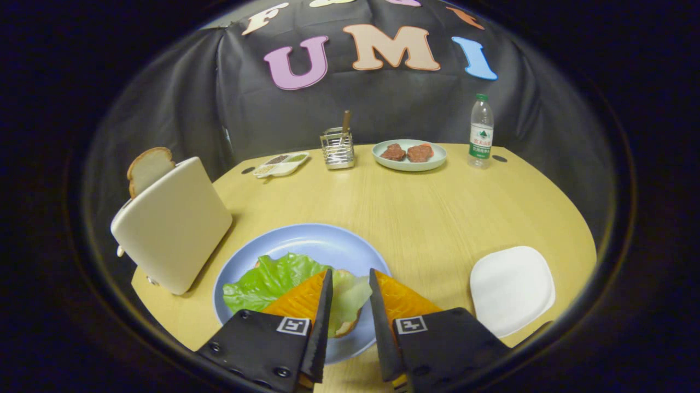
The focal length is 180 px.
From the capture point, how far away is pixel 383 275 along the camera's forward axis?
0.13 metres

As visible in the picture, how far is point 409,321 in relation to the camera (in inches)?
2.50

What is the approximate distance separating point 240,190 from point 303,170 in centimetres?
20.2

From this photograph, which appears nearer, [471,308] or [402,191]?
[471,308]

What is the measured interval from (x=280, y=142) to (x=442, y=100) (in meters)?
0.79

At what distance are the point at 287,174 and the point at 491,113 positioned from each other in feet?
1.97

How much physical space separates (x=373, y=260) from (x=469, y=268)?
0.406ft

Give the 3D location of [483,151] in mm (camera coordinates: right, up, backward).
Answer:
(336, 157, -364)

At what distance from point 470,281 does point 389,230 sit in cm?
14.3

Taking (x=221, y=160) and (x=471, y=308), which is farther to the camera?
(x=221, y=160)

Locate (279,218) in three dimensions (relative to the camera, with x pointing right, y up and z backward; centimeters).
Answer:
(-14.2, -3.1, -31.7)

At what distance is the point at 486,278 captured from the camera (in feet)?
0.48

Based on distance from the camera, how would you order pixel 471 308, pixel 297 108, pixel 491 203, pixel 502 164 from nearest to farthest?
pixel 471 308
pixel 491 203
pixel 502 164
pixel 297 108

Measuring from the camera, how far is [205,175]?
232 millimetres

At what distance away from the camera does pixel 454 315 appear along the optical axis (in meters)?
0.06

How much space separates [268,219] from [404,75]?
775 mm

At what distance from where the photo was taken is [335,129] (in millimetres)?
475

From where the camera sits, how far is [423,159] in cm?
44.4

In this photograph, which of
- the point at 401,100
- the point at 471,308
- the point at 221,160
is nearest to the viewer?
the point at 471,308

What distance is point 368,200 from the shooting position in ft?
1.09

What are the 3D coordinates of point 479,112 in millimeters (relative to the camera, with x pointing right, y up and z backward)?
(310, 261, -309)

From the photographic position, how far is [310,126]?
0.73 meters

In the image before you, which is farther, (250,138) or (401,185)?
(250,138)
